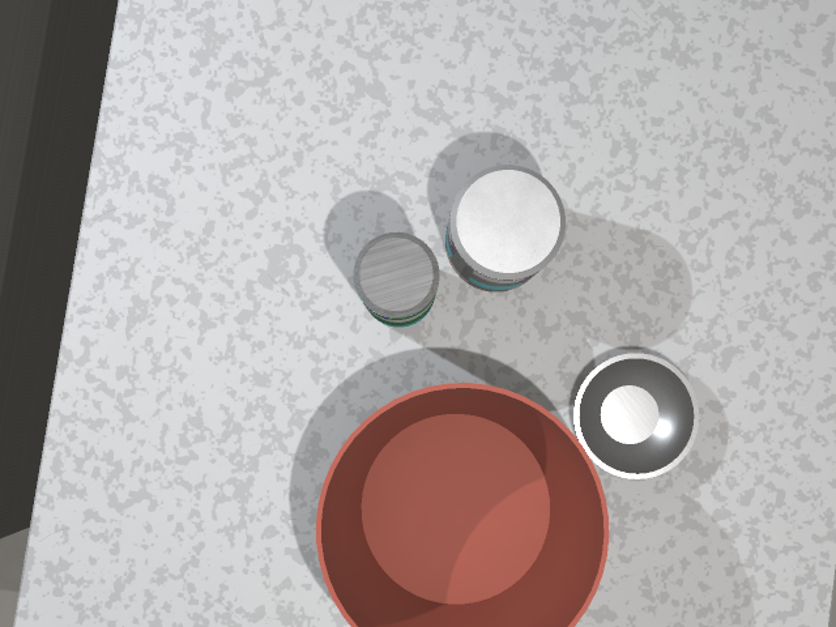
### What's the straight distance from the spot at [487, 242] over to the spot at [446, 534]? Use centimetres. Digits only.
22.5

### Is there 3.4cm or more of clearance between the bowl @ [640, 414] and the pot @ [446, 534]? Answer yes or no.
No

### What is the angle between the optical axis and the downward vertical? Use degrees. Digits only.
3

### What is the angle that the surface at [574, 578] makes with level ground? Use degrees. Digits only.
81

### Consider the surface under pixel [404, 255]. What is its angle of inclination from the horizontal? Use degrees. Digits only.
0

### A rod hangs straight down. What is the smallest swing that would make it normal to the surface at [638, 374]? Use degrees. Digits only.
37

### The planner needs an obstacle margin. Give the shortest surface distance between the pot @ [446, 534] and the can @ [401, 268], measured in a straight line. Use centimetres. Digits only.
4.5

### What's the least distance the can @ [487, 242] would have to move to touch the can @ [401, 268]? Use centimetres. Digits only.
1.6

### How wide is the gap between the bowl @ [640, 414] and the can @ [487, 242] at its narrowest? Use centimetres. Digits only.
7.7

